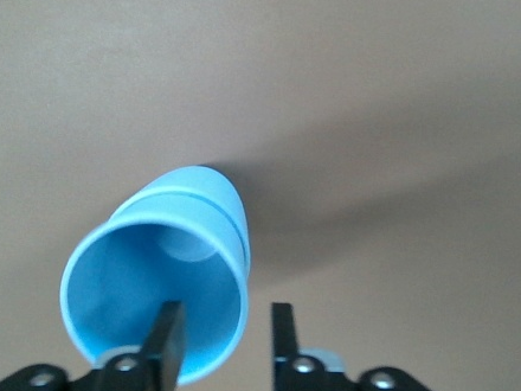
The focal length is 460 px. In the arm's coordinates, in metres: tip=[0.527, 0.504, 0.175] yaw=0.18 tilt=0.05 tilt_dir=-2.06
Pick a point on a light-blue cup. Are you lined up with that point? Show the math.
Light-blue cup: at (174, 244)
Where the gripper would land: (234, 303)
Offset right in the picture ≈ -0.051 m
Offset up in the picture ≈ -0.017 m (measured in the arm's xy plane; from this camera angle, the point appears above the landing spot)
Picture right, in the arm's axes = (cos(yaw), sin(yaw)) = (cos(0.18), sin(0.18)) = (0.984, 0.179)
Picture up, in the arm's axes = (-sin(yaw), cos(yaw)) = (-0.179, 0.984)
Move = offset right × picture right + offset up × picture up = -0.051 × (0.984, 0.179) + (-0.017) × (-0.179, 0.984) = (-0.047, -0.026) m
Target = tip + move = (0.527, 0.504) + (-0.047, -0.026) = (0.480, 0.478) m
Length of the move = √((-0.047)² + (-0.026)²) = 0.054 m
Lined up (within 0.02 m)? 0.054 ≥ 0.02, so no
